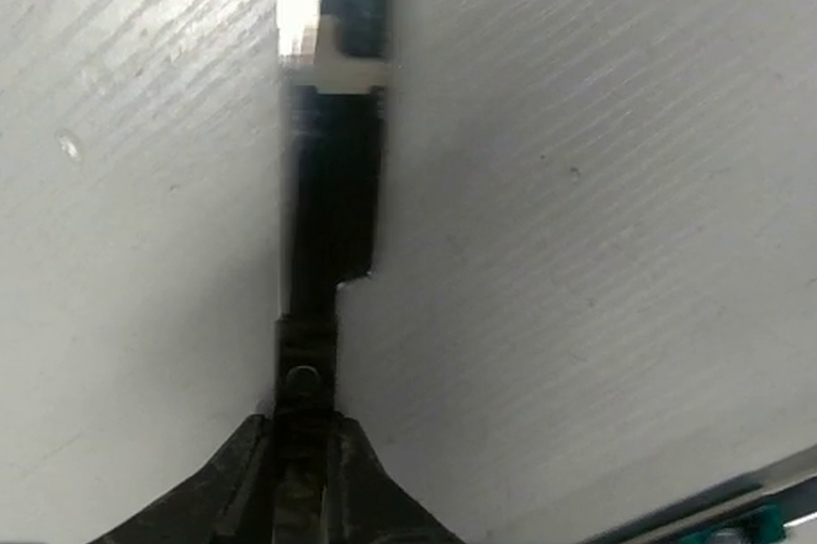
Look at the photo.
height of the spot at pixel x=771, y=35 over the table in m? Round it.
0.00 m
